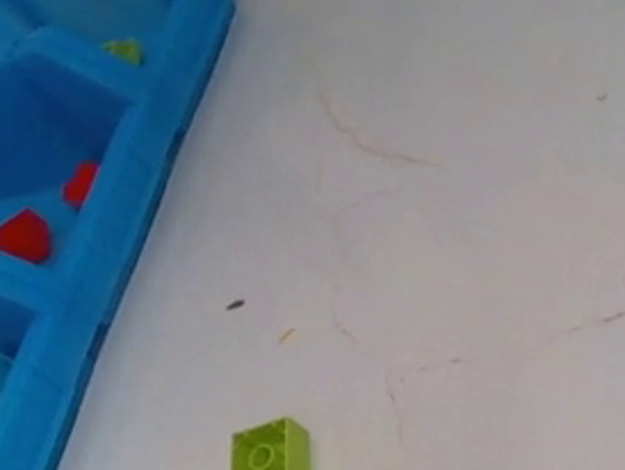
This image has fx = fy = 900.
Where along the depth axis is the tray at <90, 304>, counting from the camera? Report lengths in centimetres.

52.8

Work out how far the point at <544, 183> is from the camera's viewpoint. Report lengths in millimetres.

437

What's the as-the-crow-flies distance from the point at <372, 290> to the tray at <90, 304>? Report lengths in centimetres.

17.4

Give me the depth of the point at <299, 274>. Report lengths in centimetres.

49.3

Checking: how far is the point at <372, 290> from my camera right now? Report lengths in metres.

0.457

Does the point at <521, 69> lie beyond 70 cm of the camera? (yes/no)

no

